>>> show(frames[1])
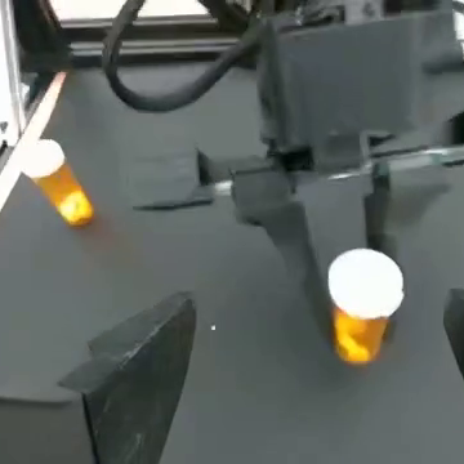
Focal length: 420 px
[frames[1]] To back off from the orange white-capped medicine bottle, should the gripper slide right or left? left
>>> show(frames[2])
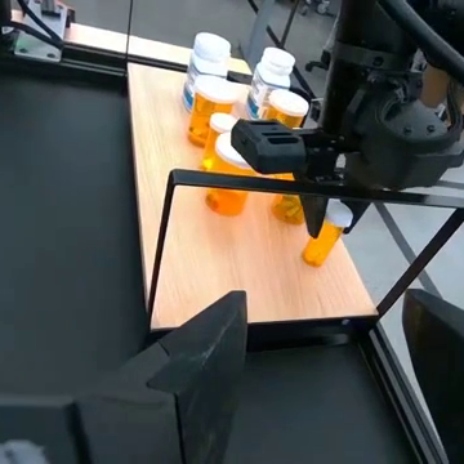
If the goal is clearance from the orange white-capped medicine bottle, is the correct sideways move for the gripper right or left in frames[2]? left
